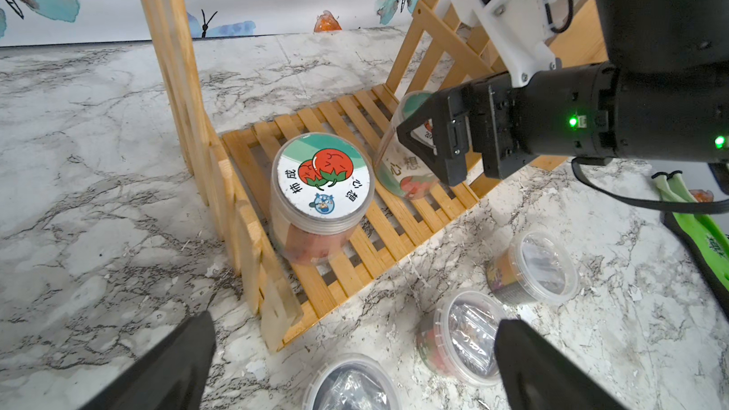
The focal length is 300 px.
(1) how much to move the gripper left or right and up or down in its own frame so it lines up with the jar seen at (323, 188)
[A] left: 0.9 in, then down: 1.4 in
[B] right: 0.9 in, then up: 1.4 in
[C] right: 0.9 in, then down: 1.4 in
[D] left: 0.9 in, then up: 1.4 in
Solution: [A]
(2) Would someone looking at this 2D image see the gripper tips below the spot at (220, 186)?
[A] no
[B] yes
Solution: [B]
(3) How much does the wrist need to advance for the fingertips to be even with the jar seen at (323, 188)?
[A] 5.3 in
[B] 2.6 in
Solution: [A]
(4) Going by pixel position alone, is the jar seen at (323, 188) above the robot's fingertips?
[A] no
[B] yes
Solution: [B]
